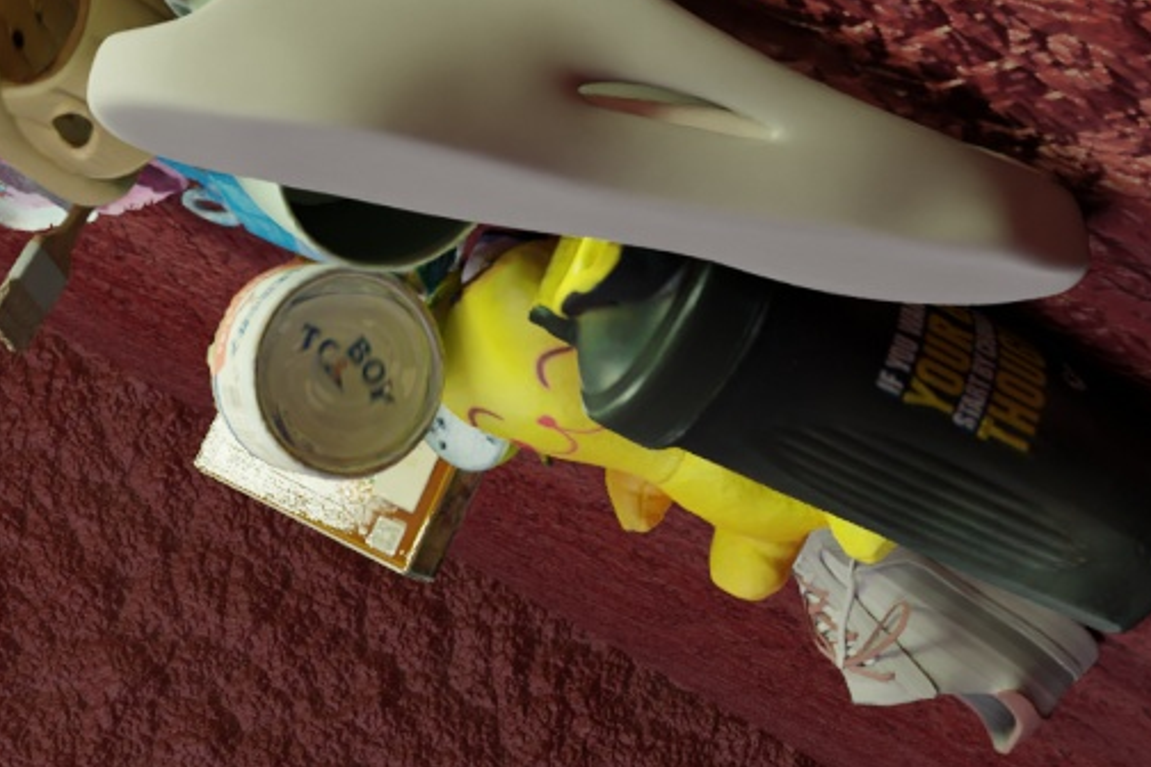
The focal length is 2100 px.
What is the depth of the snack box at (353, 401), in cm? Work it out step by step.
Edges: (400, 275), (400, 573)
Real span ≈ 16.1 cm
Span in the image = 573 - 275 = 298 px
Depth = focal length × real span / span in the image = 2100 × 16.1 / 298 = 113.5 cm
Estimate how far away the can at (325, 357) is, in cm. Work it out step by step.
Edges: (207, 365), (443, 365)
Real span ≈ 9.2 cm
Span in the image = 443 - 207 = 236 px
Depth = focal length × real span / span in the image = 2100 × 9.2 / 236 = 81.9 cm
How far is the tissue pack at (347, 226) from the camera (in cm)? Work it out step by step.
Edges: (190, 177), (470, 233)
Real span ≈ 11.3 cm
Span in the image = √((470 - 190)² + (233 - 177)²) = 286 px
Depth = focal length × real span / span in the image = 2100 × 11.3 / 286 = 83.0 cm
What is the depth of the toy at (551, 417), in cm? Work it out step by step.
Edges: (463, 283), (781, 586)
Real span ≈ 17.4 cm
Span in the image = √((781 - 463)² + (586 - 283)²) = 439 px
Depth = focal length × real span / span in the image = 2100 × 17.4 / 439 = 83.2 cm
